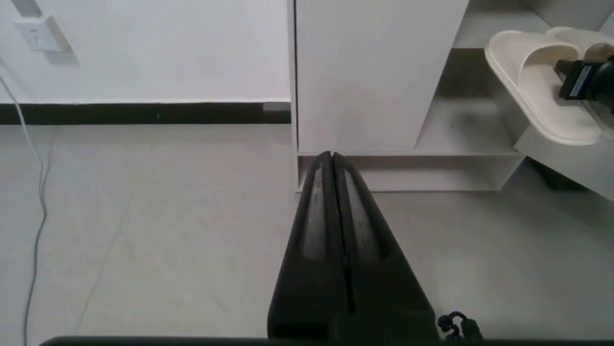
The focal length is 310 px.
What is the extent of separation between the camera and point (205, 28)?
67.5cm

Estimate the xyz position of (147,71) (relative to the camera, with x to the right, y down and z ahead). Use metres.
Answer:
(-0.376, -0.253, 0.748)

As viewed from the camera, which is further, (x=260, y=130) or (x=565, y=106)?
(x=260, y=130)

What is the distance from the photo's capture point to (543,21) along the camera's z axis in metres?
0.554

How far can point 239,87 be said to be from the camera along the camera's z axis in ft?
2.584

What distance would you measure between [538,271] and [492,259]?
90mm

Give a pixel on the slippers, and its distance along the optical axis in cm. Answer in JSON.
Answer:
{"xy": [537, 78], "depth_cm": 37.4}

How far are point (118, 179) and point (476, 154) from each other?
0.795 meters

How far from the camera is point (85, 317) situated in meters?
0.559

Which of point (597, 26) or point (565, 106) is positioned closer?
point (565, 106)

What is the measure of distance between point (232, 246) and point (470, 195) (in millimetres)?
557

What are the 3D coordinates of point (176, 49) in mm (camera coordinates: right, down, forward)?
(-291, -290, 710)

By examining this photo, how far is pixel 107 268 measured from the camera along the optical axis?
24.12 inches

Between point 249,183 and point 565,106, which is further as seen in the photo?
point 249,183

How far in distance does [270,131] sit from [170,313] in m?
0.484

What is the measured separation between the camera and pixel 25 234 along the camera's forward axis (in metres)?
0.656

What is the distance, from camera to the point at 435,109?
27.57 inches

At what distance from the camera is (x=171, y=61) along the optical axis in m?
0.729
